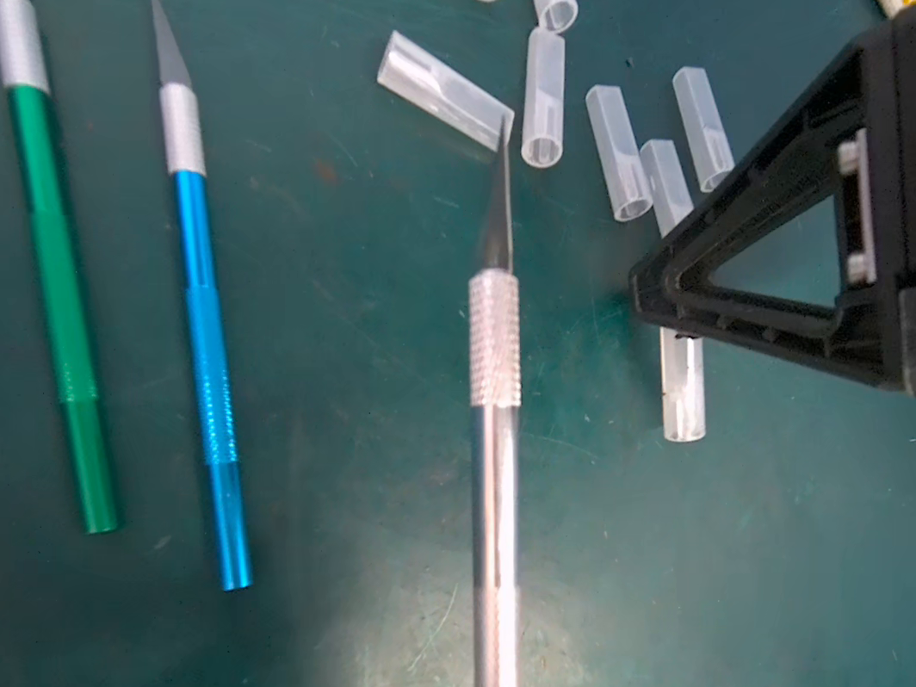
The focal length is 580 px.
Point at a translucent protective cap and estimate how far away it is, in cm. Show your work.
Location: (543, 83)
Endpoints: (540, 167), (549, 32)
Size in the image = √((549 - 540)² + (167 - 32)²) = 135 px
Actual size ≈ 4.1 cm
Distance from the camera = focal length · actual size / size in the image = 580 · 4.1 / 135 = 17.6 cm
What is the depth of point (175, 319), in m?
0.14
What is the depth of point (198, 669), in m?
0.13
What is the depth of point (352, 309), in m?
0.15
